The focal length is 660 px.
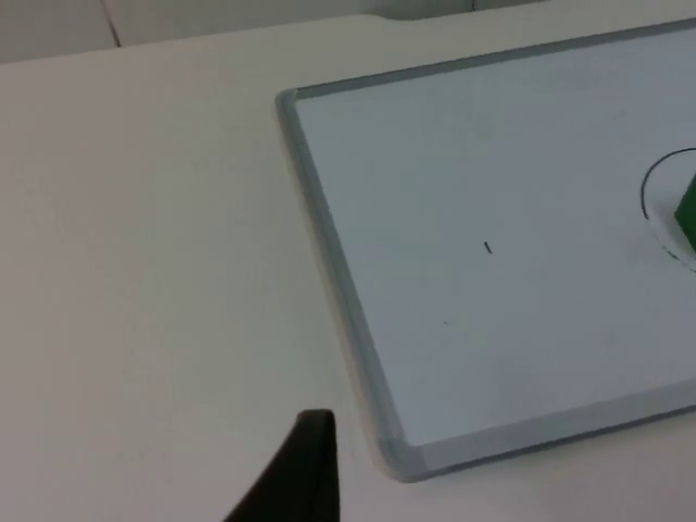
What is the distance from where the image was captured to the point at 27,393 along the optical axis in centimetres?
44.1

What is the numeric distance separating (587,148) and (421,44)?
0.715 feet

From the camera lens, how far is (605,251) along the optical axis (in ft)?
1.654

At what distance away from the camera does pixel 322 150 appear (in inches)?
23.23

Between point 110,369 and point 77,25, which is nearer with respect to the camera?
point 110,369

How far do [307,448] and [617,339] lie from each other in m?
0.399

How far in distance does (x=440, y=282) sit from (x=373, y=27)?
0.355 metres

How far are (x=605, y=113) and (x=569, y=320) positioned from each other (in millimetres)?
241

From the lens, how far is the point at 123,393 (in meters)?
0.439

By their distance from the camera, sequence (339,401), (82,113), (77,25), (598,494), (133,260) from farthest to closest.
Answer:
(77,25) → (82,113) → (133,260) → (339,401) → (598,494)

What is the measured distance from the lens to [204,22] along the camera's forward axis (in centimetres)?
70.6

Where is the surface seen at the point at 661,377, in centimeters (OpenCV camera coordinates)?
(20.0, 6.8, 43.5)

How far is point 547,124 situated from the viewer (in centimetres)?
60.2

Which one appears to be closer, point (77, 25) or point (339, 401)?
point (339, 401)

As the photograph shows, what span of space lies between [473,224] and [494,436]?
180mm

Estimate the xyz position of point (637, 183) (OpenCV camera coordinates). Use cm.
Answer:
(23.3, -7.3, 55.0)

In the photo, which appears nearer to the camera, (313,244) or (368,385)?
(368,385)

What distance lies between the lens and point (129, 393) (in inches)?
17.29

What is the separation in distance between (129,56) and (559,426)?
55.3 centimetres

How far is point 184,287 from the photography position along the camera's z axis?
19.50 inches

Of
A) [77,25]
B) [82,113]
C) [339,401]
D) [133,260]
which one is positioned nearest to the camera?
[339,401]

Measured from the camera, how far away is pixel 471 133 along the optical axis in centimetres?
59.8

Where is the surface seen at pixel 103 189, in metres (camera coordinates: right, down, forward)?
(-0.210, -0.070, 0.565)
